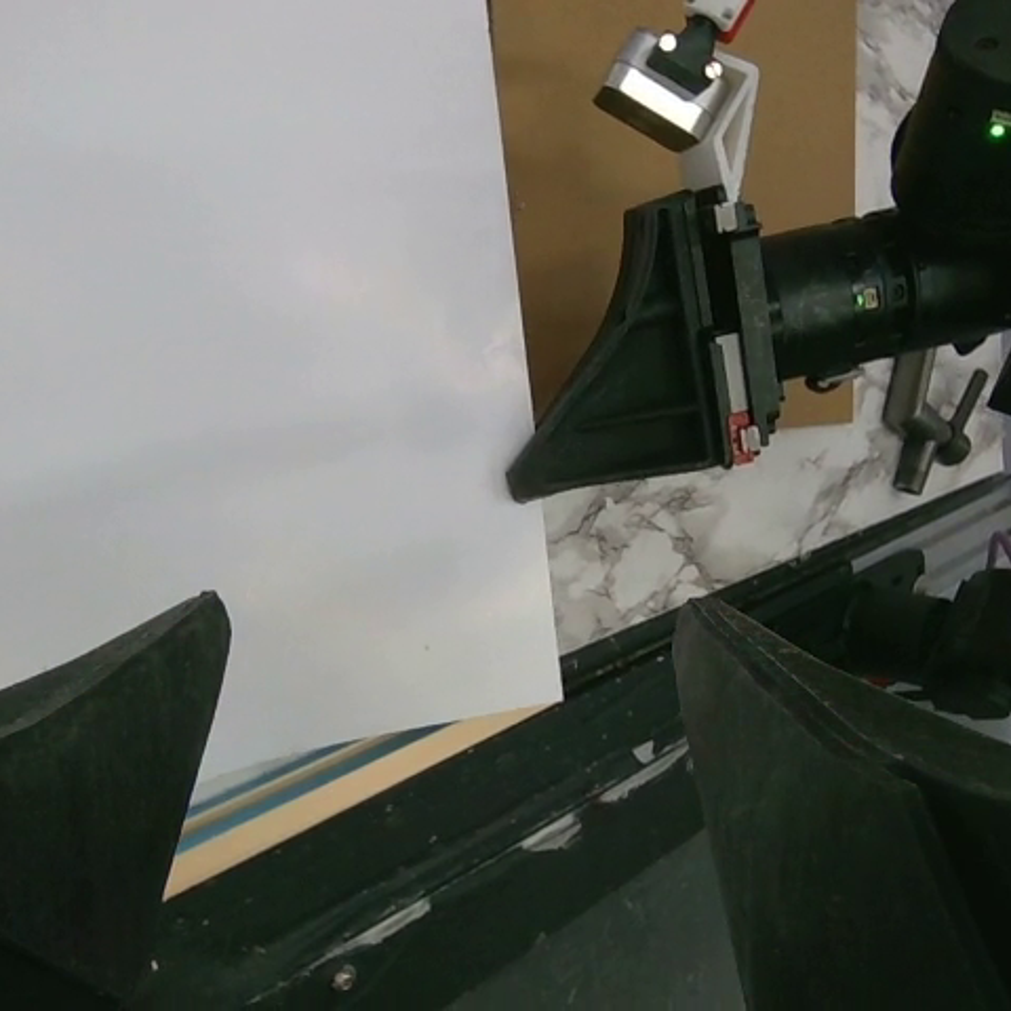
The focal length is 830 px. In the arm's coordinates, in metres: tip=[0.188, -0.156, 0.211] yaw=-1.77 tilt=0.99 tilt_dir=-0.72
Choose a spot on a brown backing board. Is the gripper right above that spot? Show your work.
Brown backing board: pixel (580, 167)
Spot straight below the gripper: (155, 543)
Gap right in the picture ≈ 0.206 m
Gap up in the picture ≈ 0.177 m
Picture right, in the arm's axes = (cos(yaw), sin(yaw)) = (cos(-1.77), sin(-1.77)) = (-0.198, -0.980)
Picture up, in the arm's axes = (-sin(yaw), cos(yaw)) = (0.980, -0.198)
Move = gap right × picture right + gap up × picture up = 0.206 × (-0.198, -0.980) + 0.177 × (0.980, -0.198) = (0.133, -0.237) m
New position = tip + move = (0.188, -0.156) + (0.133, -0.237) = (0.321, -0.393) m
Length of the move = √(0.133² + (-0.237)²) = 0.272 m
Lined up (within 0.02 m)? 0.272 ≥ 0.02, so no
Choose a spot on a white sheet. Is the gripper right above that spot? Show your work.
White sheet: pixel (169, 325)
Spot straight below the gripper: (155, 543)
Gap right in the picture ≈ 0.006 m
Gap up in the picture ≈ 0.081 m
Picture right, in the arm's axes = (cos(yaw), sin(yaw)) = (cos(-1.77), sin(-1.77)) = (-0.198, -0.980)
Picture up, in the arm's axes = (-sin(yaw), cos(yaw)) = (0.980, -0.198)
Move = gap right × picture right + gap up × picture up = 0.006 × (-0.198, -0.980) + 0.081 × (0.980, -0.198) = (0.078, -0.022) m
New position = tip + move = (0.188, -0.156) + (0.078, -0.022) = (0.266, -0.178) m
Length of the move = √(0.078² + (-0.022)²) = 0.081 m
Lined up (within 0.02 m)? 0.081 ≥ 0.02, so no
